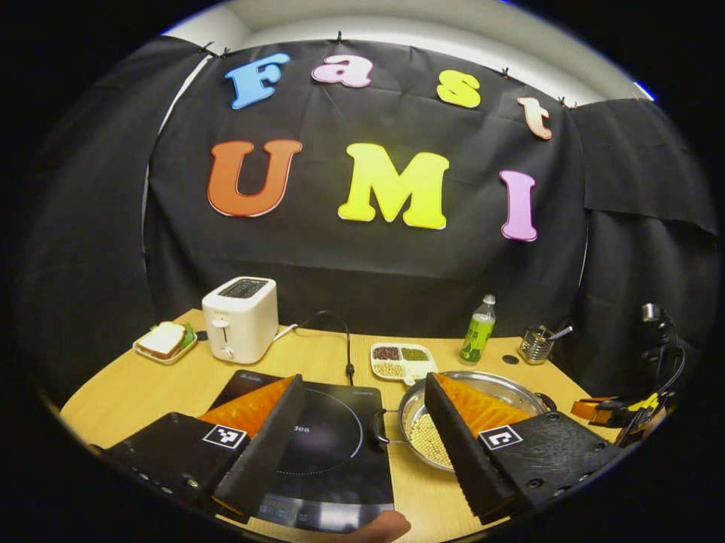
| white toaster position in the image | (239, 318) |
| pixel of the black induction cooktop | (327, 445) |
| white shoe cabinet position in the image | Not in view. |
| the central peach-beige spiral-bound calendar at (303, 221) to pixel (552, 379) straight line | Not visible. |
| distance from camera to pixel (560, 323) | 73.3 cm. |
